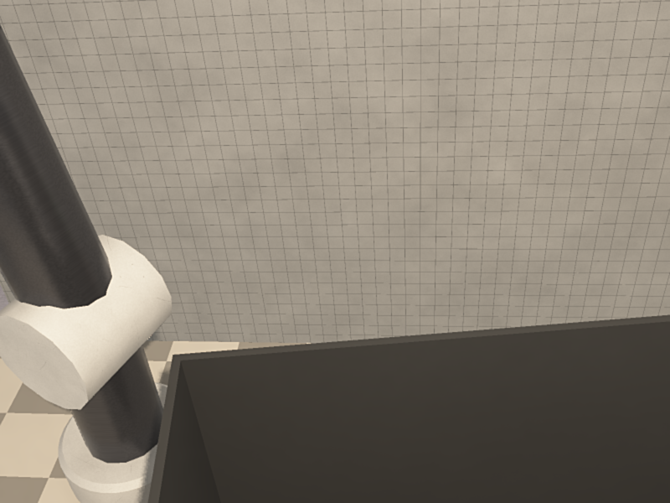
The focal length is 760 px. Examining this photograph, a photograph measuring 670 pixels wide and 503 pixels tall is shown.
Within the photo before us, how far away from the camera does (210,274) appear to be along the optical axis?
32.79 inches

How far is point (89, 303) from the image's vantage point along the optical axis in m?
0.42

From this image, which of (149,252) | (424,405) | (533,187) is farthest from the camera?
(149,252)

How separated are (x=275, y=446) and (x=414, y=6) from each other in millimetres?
383

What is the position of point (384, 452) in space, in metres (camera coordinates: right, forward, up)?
(0.028, 0.431, -0.113)

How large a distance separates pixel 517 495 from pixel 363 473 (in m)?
0.10

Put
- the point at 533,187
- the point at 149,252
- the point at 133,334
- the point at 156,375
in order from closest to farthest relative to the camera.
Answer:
1. the point at 133,334
2. the point at 156,375
3. the point at 533,187
4. the point at 149,252

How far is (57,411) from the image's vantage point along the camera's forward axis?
0.58 m

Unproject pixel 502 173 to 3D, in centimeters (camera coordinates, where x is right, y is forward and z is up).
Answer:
(15.8, 72.0, 7.3)

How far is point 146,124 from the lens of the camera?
719 mm

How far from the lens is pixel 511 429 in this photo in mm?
423

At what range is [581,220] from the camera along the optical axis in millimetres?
746

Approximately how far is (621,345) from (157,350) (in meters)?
0.38

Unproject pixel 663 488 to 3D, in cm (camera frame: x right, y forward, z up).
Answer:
(20.1, 46.6, -14.5)

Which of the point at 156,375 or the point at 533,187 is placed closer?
the point at 156,375

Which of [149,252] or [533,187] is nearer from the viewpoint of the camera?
[533,187]

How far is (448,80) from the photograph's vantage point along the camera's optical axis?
0.66 metres

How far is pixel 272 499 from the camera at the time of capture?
455 mm

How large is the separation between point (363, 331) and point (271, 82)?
31.9 cm

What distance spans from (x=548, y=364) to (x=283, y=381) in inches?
5.37

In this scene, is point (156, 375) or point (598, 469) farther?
point (156, 375)

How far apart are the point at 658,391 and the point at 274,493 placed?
224 millimetres

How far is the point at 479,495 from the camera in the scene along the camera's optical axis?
46.2cm
